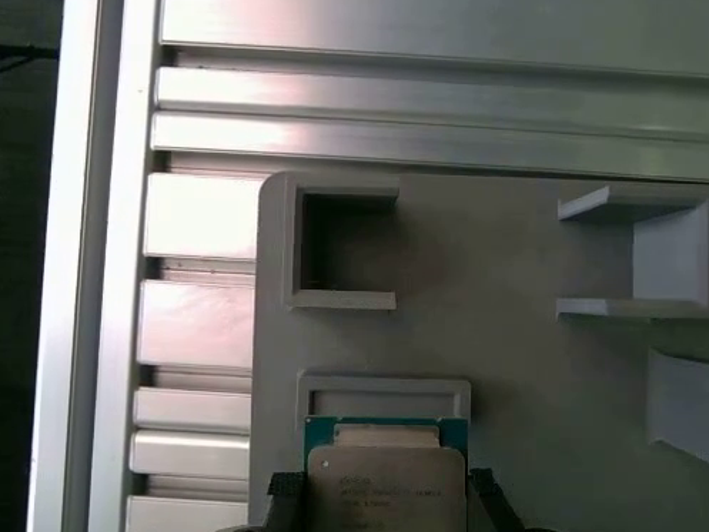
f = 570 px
Operator: How far off is the spot at pixel <106, 54> from whoever took this picture?
Robot: 21.3 cm from the camera.
Operator: Find the distance between the spot at pixel <445, 141> and the grey holder tray at <539, 380>.
Robot: It comes to 9.3 cm.
Operator: Tell me the distance from the camera to the grey holder tray at <539, 380>.
Robot: 20.1 cm from the camera.
